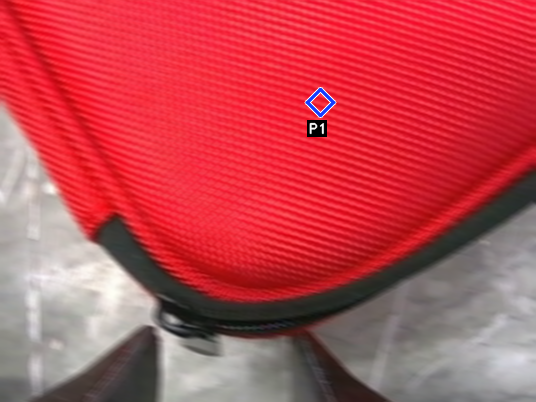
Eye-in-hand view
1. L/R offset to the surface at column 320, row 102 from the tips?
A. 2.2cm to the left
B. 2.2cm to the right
B
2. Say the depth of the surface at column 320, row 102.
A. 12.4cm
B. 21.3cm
A
